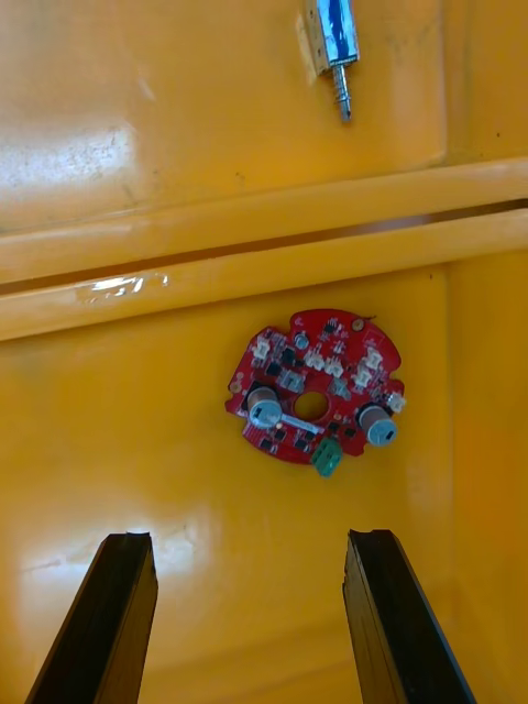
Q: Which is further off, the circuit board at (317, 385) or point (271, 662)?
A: That's point (271, 662).
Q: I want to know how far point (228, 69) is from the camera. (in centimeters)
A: It's roughly 19.4 cm from the lens.
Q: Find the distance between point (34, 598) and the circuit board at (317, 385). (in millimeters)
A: It's about 200 mm.
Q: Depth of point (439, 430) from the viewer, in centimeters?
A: Estimated at 25.9 cm.
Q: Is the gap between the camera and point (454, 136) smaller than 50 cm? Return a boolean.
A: true
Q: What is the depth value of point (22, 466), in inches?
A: 8.7 in.
